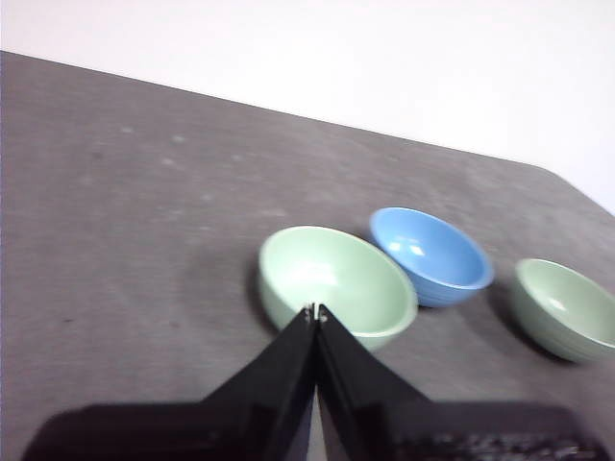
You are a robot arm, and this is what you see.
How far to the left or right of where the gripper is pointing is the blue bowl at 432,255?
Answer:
Probably 144 mm to the right.
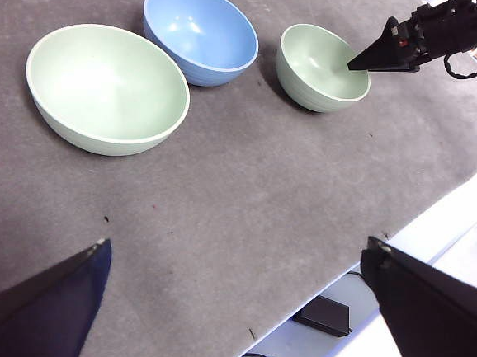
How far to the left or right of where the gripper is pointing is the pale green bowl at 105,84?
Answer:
Probably 137 mm to the left.
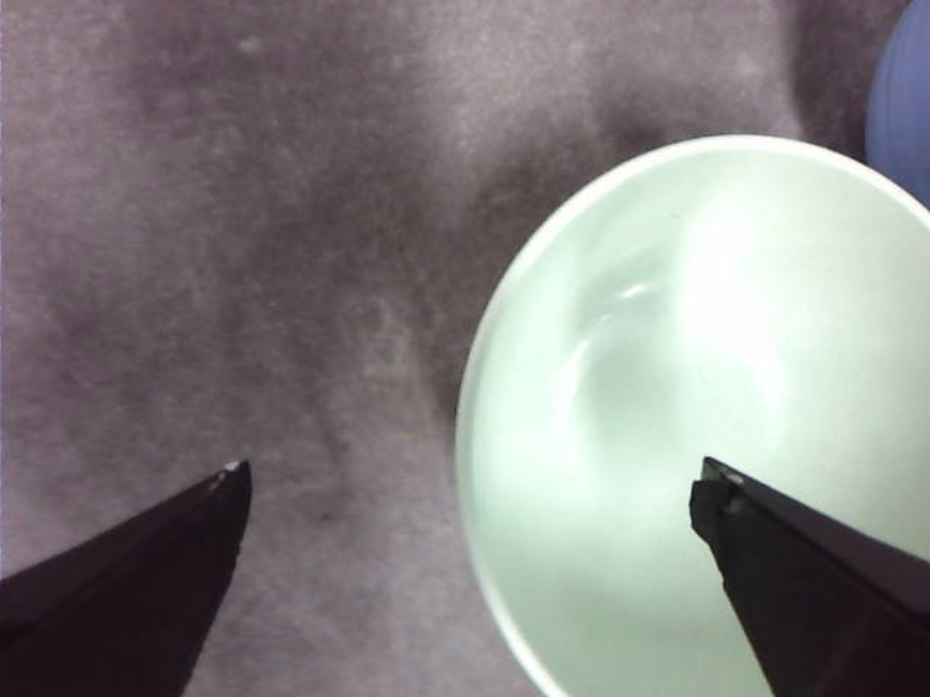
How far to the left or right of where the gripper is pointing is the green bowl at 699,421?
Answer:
Probably 67 mm to the right.
